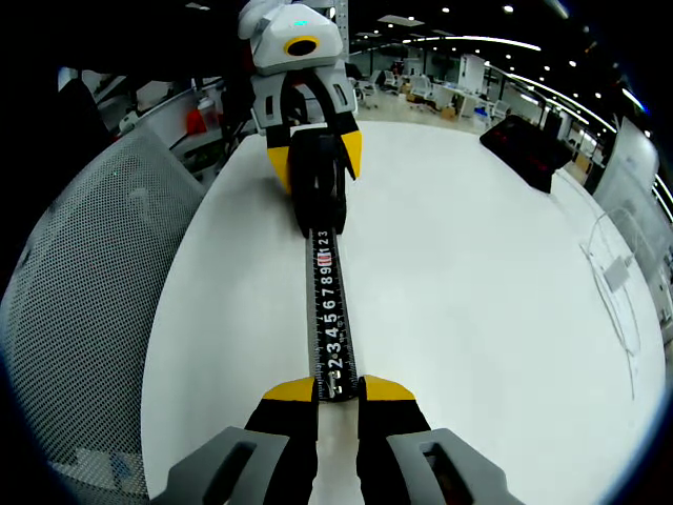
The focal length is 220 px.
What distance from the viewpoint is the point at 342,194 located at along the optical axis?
0.19m

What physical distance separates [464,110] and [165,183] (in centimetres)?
420.7

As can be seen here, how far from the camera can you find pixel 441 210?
215 millimetres

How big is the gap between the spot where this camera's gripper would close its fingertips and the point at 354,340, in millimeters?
22

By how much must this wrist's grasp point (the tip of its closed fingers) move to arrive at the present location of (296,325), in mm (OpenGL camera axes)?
(-33, 22, -22)

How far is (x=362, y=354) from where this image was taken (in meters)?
0.14

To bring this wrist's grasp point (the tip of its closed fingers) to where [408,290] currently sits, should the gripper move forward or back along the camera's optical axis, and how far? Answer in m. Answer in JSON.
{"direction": "forward", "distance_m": 0.035}

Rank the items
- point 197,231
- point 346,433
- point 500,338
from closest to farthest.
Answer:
point 346,433 → point 500,338 → point 197,231

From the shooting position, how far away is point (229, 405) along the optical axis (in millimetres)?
113

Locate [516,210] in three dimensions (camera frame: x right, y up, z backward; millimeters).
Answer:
(238, 75, -220)

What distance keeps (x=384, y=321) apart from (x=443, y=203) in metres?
0.16

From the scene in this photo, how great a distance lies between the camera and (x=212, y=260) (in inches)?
7.28

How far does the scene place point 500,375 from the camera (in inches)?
4.53

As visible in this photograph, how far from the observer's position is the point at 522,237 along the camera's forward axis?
0.629 feet

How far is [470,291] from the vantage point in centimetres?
15.7

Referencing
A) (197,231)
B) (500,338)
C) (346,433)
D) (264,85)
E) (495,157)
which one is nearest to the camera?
(346,433)

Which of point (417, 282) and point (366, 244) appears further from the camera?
point (366, 244)

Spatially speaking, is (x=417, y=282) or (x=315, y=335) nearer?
(x=315, y=335)

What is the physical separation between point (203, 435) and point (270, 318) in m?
0.10

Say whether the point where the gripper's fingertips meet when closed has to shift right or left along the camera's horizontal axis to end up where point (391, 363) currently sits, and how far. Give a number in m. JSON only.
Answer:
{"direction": "right", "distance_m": 0.030}

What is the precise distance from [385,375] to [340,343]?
0.04 metres

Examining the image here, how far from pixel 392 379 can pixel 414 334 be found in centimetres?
3.5

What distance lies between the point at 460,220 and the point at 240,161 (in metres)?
0.34

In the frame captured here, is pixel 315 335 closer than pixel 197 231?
Yes

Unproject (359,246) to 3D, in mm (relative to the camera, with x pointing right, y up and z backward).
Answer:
(17, 18, -188)

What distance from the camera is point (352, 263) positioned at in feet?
0.58

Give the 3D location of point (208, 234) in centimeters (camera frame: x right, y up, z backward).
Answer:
(-13.8, 3.6, -20.7)
